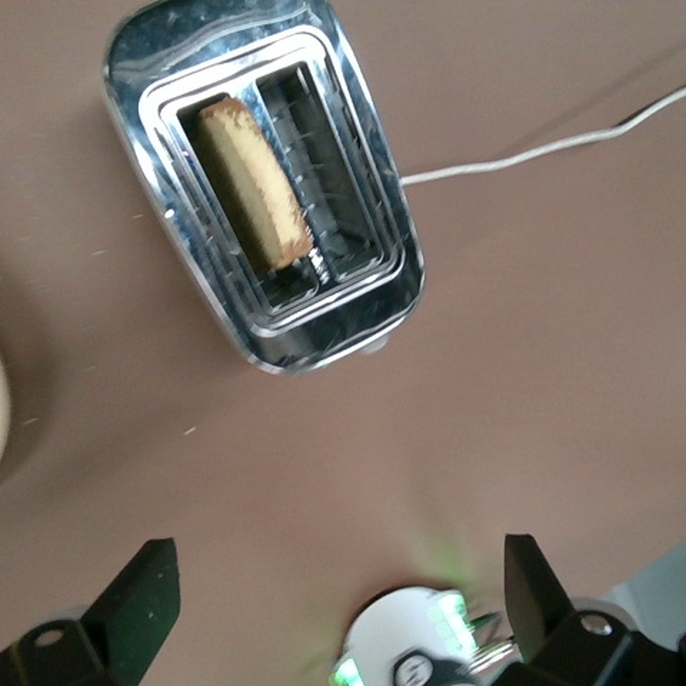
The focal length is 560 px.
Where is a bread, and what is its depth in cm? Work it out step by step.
Pixel: (250, 185)
Edge pixels: (211, 106), (290, 263)
Size in the image = √((290 − 211)² + (263 − 106)²) = 176 px
True size ≈ 10.0 cm
Depth = focal length × true size / size in the image = 560 × 10.0 / 176 = 31.8 cm
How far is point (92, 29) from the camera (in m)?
0.44
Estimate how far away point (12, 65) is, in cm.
43.2
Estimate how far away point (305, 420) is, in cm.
60.5
